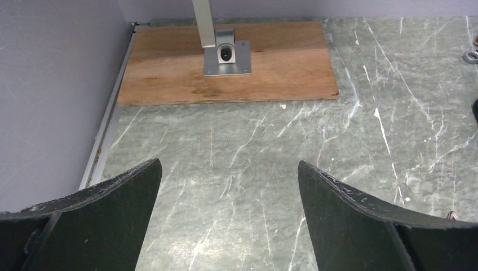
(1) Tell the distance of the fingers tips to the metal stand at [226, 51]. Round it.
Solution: 15 in.
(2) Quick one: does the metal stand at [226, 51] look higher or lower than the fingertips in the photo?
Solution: Higher.
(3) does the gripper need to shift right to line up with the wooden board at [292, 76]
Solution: Yes.
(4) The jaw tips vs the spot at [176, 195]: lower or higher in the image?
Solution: Higher.
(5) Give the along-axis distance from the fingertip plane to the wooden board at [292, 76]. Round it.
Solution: 13 in.
